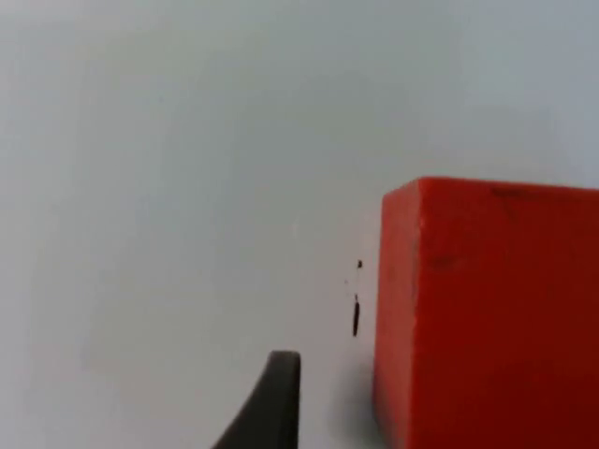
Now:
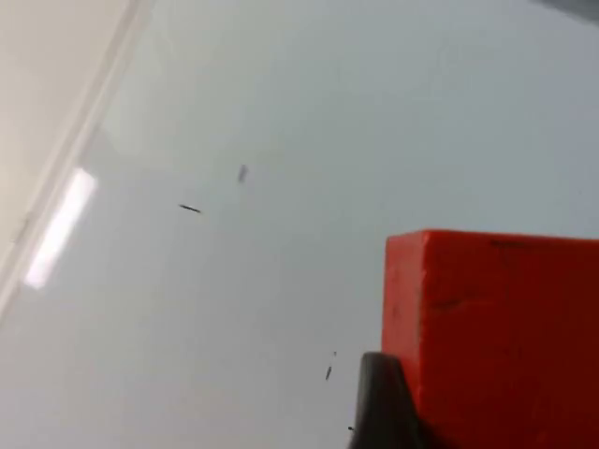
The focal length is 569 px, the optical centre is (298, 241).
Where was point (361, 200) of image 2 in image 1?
out of view
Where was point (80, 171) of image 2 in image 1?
out of view
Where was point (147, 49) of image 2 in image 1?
out of view
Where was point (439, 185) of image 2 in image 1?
out of view
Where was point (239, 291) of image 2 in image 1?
[126, 179]
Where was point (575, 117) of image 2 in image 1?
out of view
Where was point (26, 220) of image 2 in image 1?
out of view
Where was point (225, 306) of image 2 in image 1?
[105, 221]
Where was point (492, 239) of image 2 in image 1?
on the gripper
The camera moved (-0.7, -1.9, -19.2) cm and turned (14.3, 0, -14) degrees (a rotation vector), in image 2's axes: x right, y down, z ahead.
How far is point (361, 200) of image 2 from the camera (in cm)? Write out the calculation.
In image 1: out of view, so can't triangulate
Depth by eye ≈ 34.6 cm
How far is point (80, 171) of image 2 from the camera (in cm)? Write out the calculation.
In image 1: out of view, so can't triangulate
Depth by eye ≈ 35.1 cm
